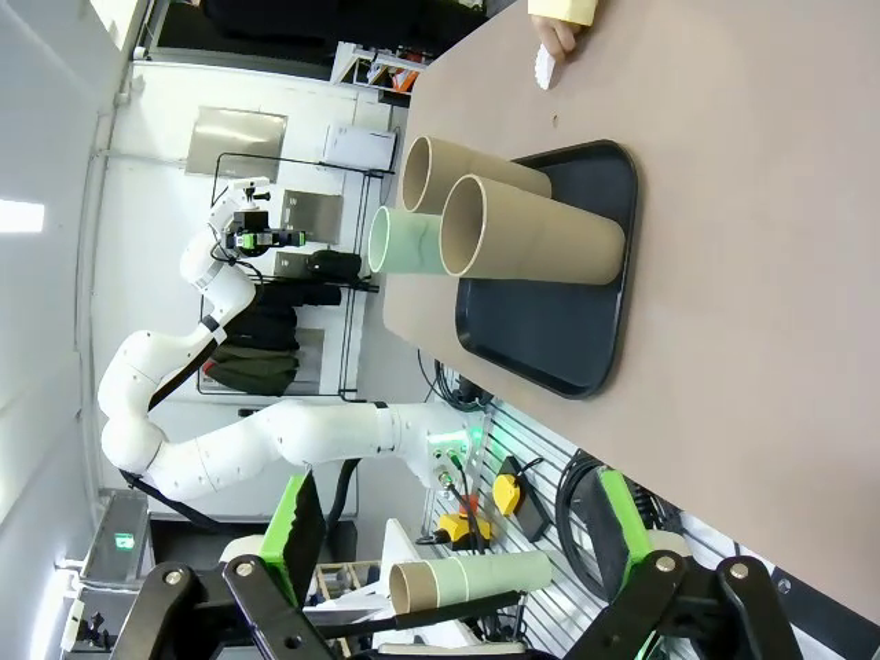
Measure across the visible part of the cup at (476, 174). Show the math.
Physical size ≈ 16.2 cm
Edge pixels: (403, 174), (543, 174)
Size in the image = 543 - 403 = 140 px
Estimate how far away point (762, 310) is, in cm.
31.0
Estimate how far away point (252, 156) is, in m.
3.793
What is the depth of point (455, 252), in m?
0.440
